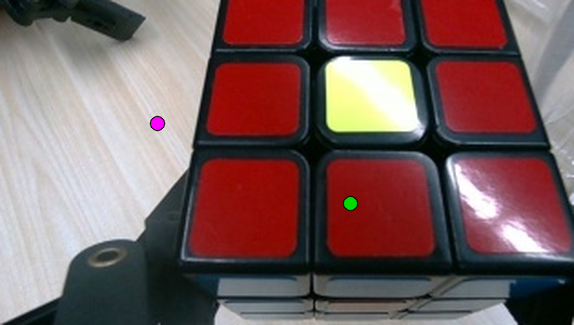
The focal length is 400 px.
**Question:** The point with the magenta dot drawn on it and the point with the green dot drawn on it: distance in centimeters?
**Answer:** 22 cm

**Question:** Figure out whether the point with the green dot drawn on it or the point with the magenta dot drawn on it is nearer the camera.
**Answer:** the point with the green dot drawn on it

